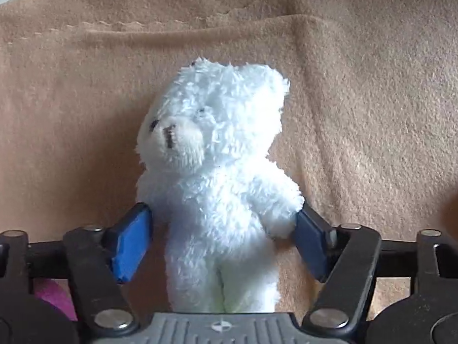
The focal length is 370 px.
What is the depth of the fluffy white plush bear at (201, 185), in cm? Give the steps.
Real span ~ 6.1 cm
Edges: (138, 186), (296, 184)
Span in the image = sqrt((296 - 138)**2 + (186 - 184)**2) = 158 px
Depth = focal length * real span / span in the image = 370 * 6.1 / 158 = 14.3 cm
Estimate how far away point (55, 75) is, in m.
0.20
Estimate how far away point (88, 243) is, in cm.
9.1
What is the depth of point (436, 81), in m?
0.18
